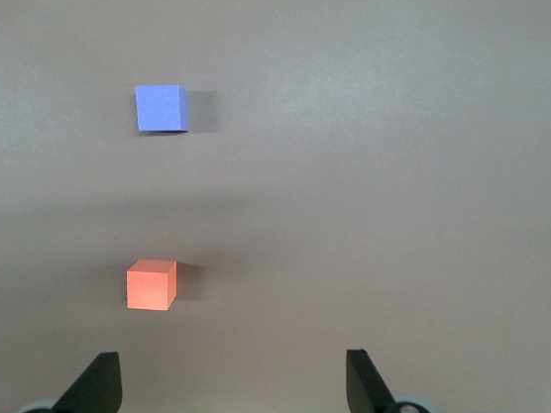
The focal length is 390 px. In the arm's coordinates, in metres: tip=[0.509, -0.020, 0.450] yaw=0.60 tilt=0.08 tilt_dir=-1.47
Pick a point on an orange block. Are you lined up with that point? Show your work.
Orange block: pixel (152, 279)
Going straight down, the gripper lands at: (260, 200)
Offset right in the image ≈ -0.164 m
Offset up in the image ≈ -0.111 m
Image right, in the arm's axes = (cos(yaw), sin(yaw)) = (cos(0.60), sin(0.60)) = (0.825, 0.565)
Image up, in the arm's axes = (-sin(yaw), cos(yaw)) = (-0.565, 0.825)
Move = offset right × image right + offset up × image up = -0.164 × (0.825, 0.565) + (-0.111) × (-0.565, 0.825) = (-0.073, -0.184) m
Goal = tip + move = (0.509, -0.020) + (-0.073, -0.184) = (0.436, -0.204) m
Distance to move = √((-0.073)² + (-0.184)²) = 0.198 m
Lined up (within 0.02 m)? 0.198 ≥ 0.02, so no
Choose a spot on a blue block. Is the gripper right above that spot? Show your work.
Blue block: pixel (163, 104)
Going straight down, the gripper lands at: (260, 200)
Offset right in the image ≈ -0.129 m
Offset up in the image ≈ 0.144 m
Image right, in the arm's axes = (cos(yaw), sin(yaw)) = (cos(0.60), sin(0.60)) = (0.825, 0.565)
Image up, in the arm's axes = (-sin(yaw), cos(yaw)) = (-0.565, 0.825)
Move = offset right × image right + offset up × image up = -0.129 × (0.825, 0.565) + 0.144 × (-0.565, 0.825) = (-0.188, 0.046) m
Goal = tip + move = (0.509, -0.020) + (-0.188, 0.046) = (0.321, 0.026) m
Distance to move = √((-0.188)² + 0.046²) = 0.194 m
Lined up (within 0.02 m)? 0.194 ≥ 0.02, so no
